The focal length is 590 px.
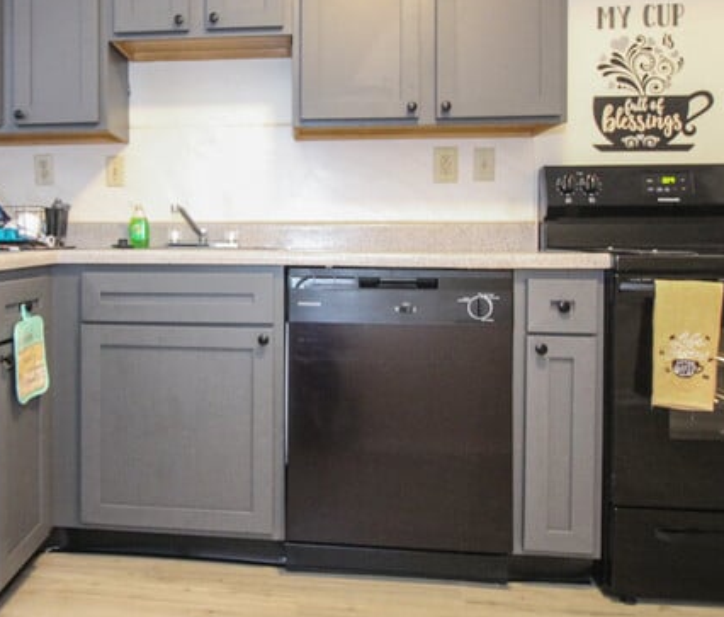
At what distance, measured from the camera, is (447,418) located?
5.34ft

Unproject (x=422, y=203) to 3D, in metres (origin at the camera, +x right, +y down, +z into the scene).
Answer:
(0.23, -0.40, 2.19)

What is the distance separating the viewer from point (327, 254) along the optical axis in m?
1.66

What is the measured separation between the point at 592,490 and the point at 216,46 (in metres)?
1.93

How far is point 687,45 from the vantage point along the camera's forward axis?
6.66 ft

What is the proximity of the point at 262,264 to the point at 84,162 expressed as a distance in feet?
3.72

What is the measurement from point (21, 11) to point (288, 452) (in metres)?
1.77

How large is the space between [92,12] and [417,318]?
1.55m

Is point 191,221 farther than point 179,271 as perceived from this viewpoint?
Yes

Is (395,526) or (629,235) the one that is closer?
(395,526)

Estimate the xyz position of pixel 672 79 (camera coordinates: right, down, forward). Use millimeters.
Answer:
(1145, -847, 2044)

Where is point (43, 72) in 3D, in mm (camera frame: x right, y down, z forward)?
(-1097, -823, 2097)

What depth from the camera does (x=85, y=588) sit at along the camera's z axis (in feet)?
5.60

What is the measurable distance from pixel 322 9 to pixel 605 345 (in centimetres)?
141

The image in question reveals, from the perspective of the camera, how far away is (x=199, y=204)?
2302mm

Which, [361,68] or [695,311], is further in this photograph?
[361,68]

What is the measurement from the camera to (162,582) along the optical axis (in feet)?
5.68

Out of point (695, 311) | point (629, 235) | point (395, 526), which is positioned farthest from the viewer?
point (629, 235)

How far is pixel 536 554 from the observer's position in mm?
1629

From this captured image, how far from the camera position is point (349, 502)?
1687 mm

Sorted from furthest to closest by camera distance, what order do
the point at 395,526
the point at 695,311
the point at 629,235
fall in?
1. the point at 629,235
2. the point at 395,526
3. the point at 695,311

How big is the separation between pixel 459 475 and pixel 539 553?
12.2 inches

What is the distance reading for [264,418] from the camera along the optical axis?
5.62 ft
